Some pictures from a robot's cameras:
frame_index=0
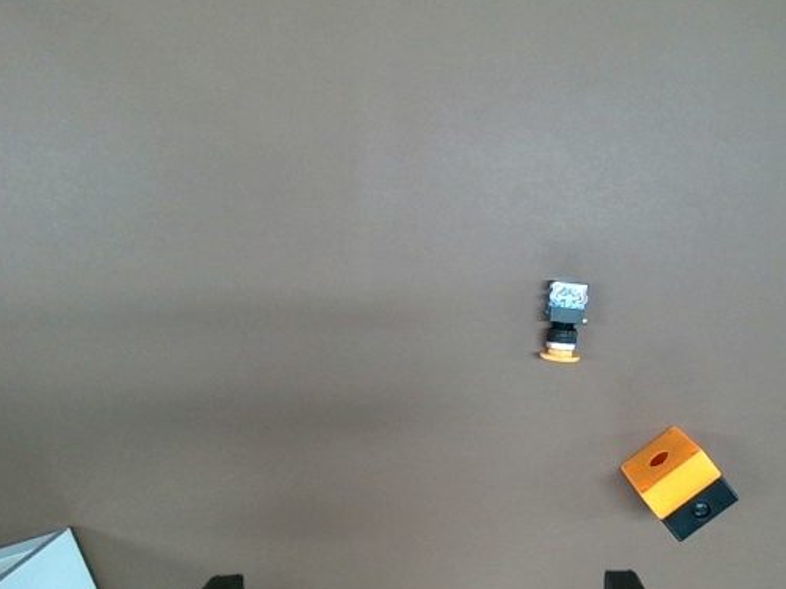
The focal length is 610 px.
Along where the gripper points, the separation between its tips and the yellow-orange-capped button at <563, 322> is 43 cm.
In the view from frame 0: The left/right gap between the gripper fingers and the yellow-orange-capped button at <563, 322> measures 11 cm right.
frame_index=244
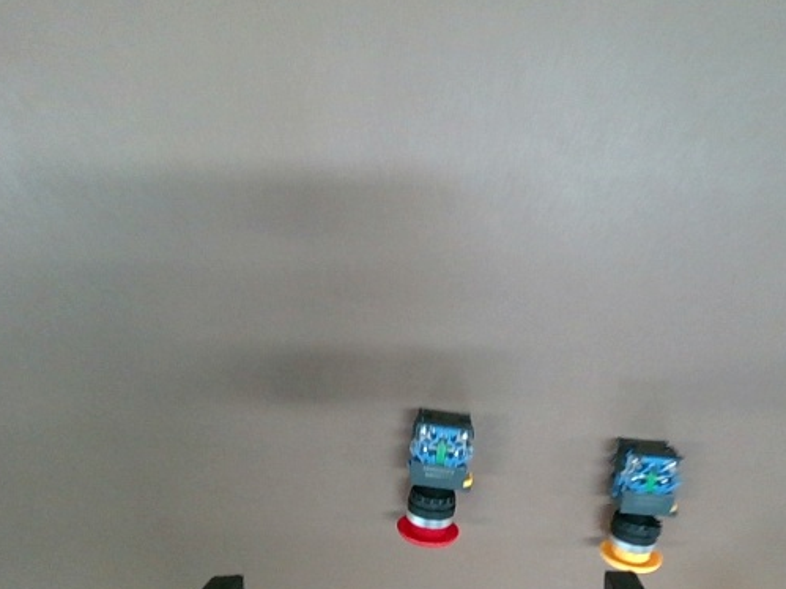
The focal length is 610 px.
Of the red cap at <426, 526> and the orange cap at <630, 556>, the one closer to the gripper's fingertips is the red cap.
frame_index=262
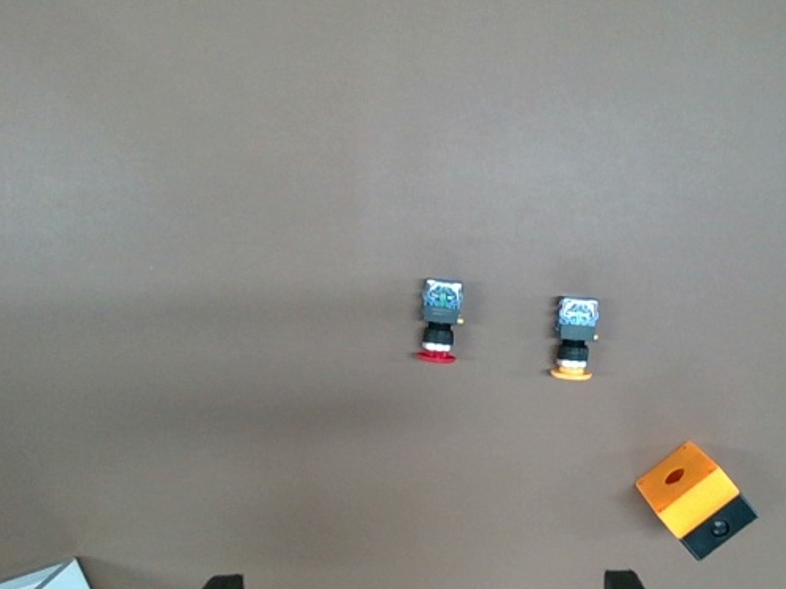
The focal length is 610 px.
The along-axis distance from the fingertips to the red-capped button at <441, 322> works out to 41 cm.
